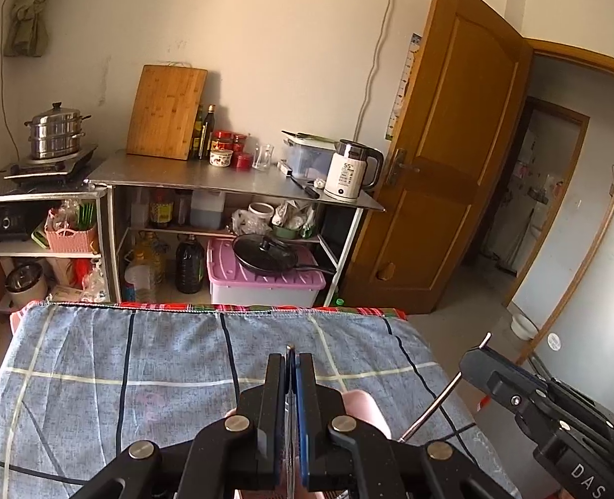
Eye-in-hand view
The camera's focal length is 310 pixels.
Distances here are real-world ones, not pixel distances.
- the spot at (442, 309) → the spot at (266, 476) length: 237.1 centimeters.
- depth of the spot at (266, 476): 5.8 centimeters.
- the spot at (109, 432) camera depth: 27.0 centimeters.
